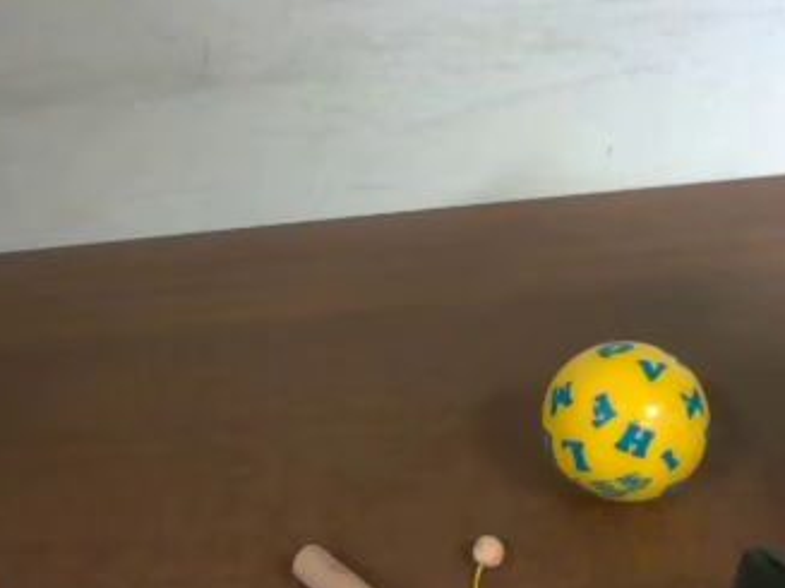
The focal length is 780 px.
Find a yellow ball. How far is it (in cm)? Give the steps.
Location: (622, 414)
Opposite edges: (543, 421), (709, 421)
Size in the image = 709 − 543 = 166 px
True size ≈ 6.4 cm
Distance from the camera = focal length × true size / size in the image = 780 × 6.4 / 166 = 30.1 cm
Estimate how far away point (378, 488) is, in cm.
35.6
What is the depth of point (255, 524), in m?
0.346
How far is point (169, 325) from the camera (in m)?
0.506
